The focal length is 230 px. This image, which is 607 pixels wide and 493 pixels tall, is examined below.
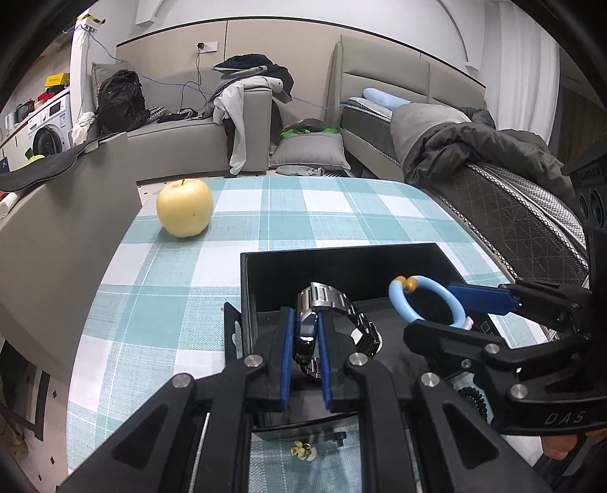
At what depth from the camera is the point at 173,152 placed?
3.388ft

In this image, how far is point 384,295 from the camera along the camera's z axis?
229 mm

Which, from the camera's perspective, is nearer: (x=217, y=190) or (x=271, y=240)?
(x=271, y=240)

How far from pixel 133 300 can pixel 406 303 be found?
9.73 inches

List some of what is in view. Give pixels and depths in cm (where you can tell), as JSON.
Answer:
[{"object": "black box", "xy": [342, 266], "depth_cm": 18.5}, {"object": "watch", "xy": [334, 303], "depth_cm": 11.9}, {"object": "black bead bracelet", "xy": [476, 402]}]

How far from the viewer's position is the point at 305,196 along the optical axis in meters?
0.39

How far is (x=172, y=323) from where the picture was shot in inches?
7.29

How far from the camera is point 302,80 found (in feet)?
4.75

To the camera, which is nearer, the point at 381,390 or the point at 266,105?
the point at 381,390

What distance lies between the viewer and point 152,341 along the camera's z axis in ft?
0.55

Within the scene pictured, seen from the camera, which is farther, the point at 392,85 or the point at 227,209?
the point at 392,85

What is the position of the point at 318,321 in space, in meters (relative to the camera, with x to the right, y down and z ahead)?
(0.007, 0.030, 0.107)

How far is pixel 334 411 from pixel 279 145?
5.199 feet

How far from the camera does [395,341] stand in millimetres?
193

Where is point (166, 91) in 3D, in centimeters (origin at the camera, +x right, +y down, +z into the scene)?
(-96.8, -118.6, 112.3)

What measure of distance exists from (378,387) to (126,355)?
0.21 metres

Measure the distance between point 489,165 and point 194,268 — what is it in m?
0.80

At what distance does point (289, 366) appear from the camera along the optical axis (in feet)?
0.26
